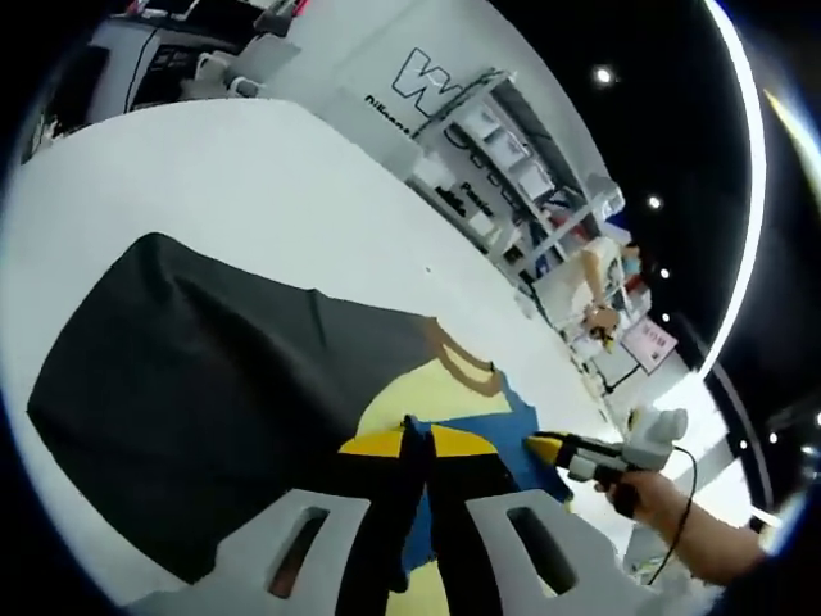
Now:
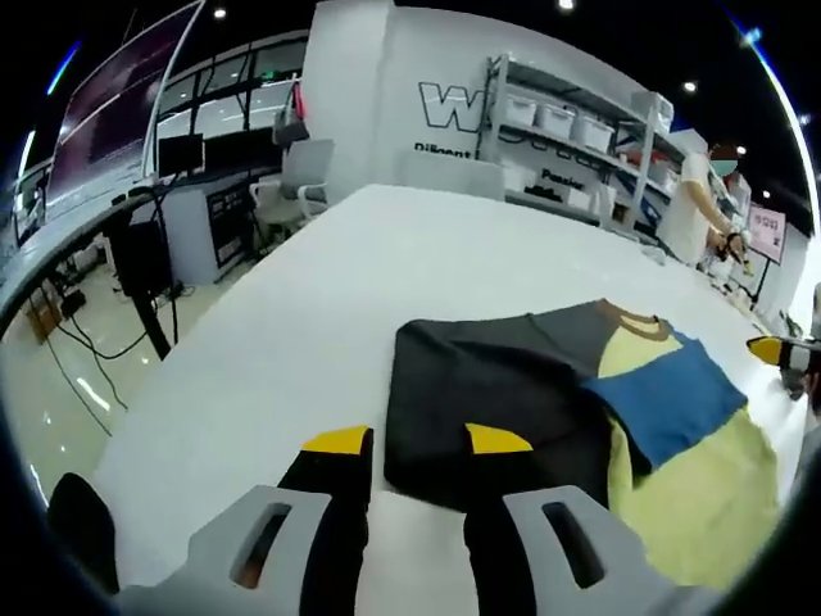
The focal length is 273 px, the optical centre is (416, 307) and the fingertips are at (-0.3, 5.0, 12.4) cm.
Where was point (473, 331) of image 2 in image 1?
[220, 280]
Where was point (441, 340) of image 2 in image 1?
[165, 270]
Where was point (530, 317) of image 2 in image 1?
[314, 296]
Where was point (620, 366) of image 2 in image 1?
[404, 411]
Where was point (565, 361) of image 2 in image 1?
[304, 372]
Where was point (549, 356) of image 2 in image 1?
[287, 355]
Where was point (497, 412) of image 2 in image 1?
[165, 403]
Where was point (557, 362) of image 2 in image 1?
[285, 368]
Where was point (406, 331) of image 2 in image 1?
[142, 242]
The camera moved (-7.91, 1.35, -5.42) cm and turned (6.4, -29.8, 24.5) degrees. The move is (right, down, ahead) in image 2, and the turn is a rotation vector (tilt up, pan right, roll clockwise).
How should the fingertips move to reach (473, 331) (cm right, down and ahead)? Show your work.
In image 1: (220, 280)
Lens distortion: too large to triangulate
Depth: about 22.6 cm
Right of the camera = (x - centre x) * depth / focal length = (473 - 416) * 22.6 / 273 = 4.7 cm
Down from the camera = (y - centre y) * depth / focal length = (331 - 307) * 22.6 / 273 = 2.0 cm
Offset = (right, down, depth) - fingertips = (4.7, 2.0, 22.6) - (-0.3, 5.0, 12.4) = (5.0, -3.0, 10.2) cm
If I closed now, would that point be between the fingertips? no
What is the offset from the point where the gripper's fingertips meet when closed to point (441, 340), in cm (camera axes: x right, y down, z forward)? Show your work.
In image 1: (165, 270)
Lens distortion: too large to triangulate
Depth: about 20.3 cm
Right of the camera = (x - centre x) * depth / focal length = (441 - 416) * 20.3 / 273 = 1.9 cm
Down from the camera = (y - centre y) * depth / focal length = (340 - 307) * 20.3 / 273 = 2.5 cm
Offset = (right, down, depth) - fingertips = (1.9, 2.5, 20.3) - (-0.3, 5.0, 12.4) = (2.2, -2.5, 7.9) cm
If I closed now, would that point be between the fingertips? no
